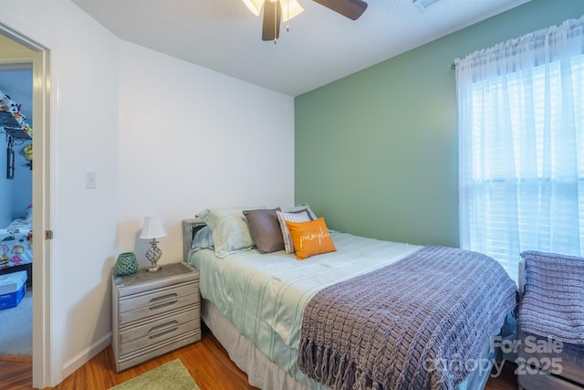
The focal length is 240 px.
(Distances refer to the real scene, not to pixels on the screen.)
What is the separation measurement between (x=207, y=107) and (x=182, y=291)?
6.10ft

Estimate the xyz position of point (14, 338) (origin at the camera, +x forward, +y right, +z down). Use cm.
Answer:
(196, -227, 117)

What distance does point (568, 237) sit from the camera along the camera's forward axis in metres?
1.54

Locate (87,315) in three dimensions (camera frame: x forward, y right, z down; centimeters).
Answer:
(176, -150, 88)

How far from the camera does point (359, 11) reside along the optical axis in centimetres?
145

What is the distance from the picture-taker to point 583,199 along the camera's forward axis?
1505 mm

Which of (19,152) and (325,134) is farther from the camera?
(19,152)

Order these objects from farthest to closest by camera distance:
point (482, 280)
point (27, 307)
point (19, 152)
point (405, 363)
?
point (19, 152) → point (27, 307) → point (482, 280) → point (405, 363)

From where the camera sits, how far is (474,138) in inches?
75.2

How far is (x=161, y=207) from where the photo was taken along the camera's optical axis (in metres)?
2.31

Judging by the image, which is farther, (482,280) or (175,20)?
(175,20)

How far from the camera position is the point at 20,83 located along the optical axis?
287cm

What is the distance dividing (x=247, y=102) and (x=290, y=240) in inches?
73.1

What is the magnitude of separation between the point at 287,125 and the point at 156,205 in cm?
199

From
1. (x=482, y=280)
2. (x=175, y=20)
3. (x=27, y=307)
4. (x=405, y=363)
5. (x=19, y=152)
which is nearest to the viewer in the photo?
(x=405, y=363)

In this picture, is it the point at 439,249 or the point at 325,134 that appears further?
the point at 325,134

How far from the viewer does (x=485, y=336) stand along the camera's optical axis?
3.85ft

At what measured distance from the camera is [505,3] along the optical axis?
5.62 ft

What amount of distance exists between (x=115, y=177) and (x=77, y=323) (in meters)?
1.10

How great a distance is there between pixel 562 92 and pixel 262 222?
229 centimetres

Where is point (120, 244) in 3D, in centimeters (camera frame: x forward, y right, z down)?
(209, -149, 43)

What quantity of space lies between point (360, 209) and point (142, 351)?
2296mm

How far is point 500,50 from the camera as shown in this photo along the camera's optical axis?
177 centimetres
